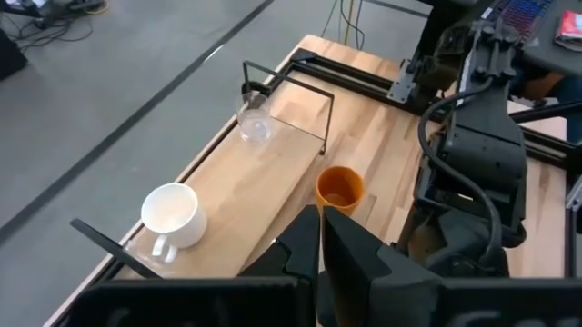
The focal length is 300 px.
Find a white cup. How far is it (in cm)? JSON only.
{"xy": [173, 212], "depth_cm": 45.7}
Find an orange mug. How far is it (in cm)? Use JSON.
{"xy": [340, 190], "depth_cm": 60.2}
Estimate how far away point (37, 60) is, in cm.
219.8
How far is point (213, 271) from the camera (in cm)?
49.3
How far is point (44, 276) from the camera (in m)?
1.32
